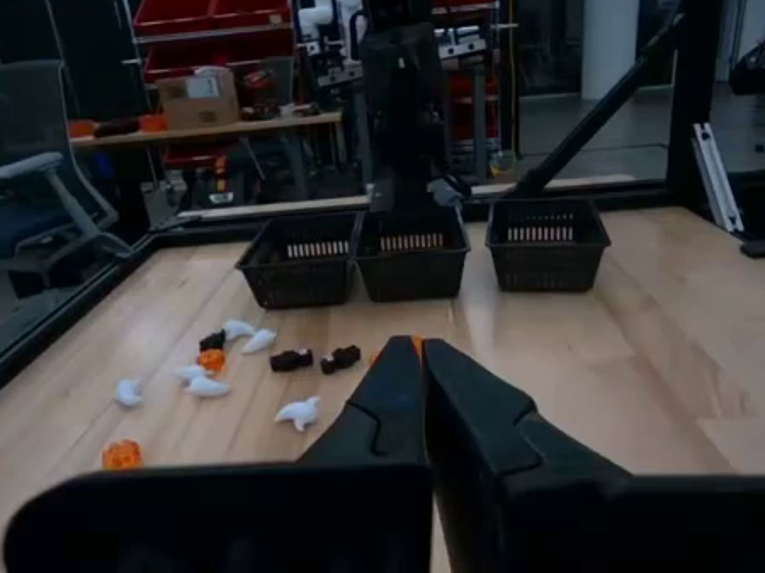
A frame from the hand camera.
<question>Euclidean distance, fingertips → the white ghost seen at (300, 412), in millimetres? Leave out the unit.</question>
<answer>293</answer>
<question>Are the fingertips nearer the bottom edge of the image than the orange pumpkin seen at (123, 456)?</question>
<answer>no</answer>
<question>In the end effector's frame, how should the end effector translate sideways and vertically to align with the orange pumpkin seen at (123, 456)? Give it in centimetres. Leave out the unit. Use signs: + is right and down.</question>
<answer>-18.6, 17.8</answer>
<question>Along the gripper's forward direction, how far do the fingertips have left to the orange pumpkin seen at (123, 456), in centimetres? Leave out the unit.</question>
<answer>19.5</answer>
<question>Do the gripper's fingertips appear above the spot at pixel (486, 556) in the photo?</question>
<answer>yes</answer>
